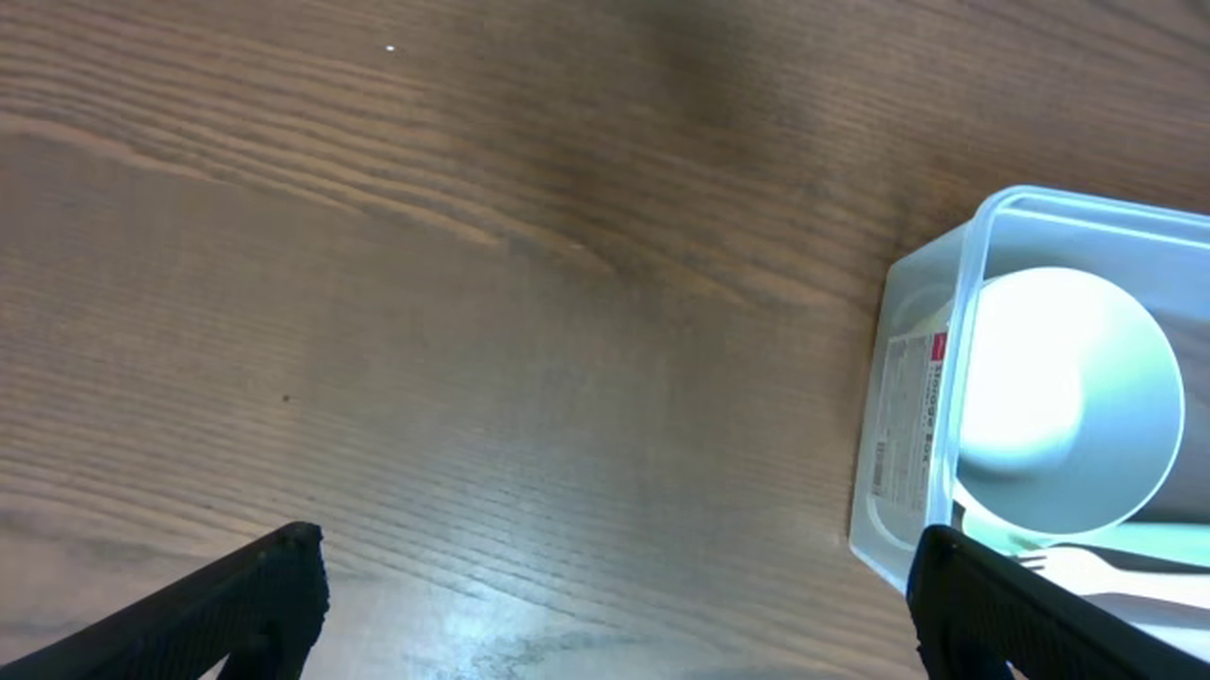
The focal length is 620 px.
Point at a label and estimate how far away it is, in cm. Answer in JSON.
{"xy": [914, 350], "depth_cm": 28.2}
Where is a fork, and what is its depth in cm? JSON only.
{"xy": [1072, 567], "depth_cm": 32.9}
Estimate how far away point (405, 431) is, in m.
0.317
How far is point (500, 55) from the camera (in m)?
0.335
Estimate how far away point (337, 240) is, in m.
0.322
